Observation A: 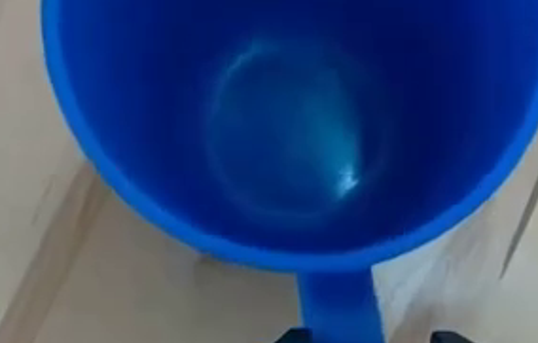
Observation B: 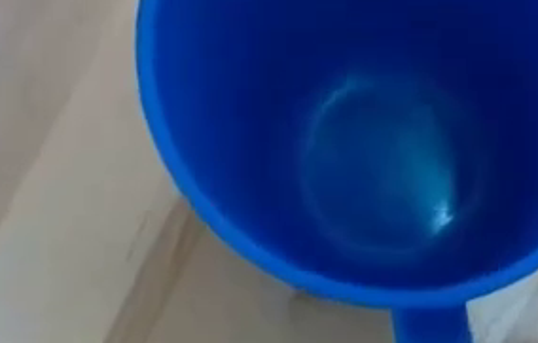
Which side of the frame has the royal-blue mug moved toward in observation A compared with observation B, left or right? left
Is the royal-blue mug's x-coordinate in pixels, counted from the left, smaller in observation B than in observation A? no
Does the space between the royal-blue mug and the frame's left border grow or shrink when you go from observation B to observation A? shrink
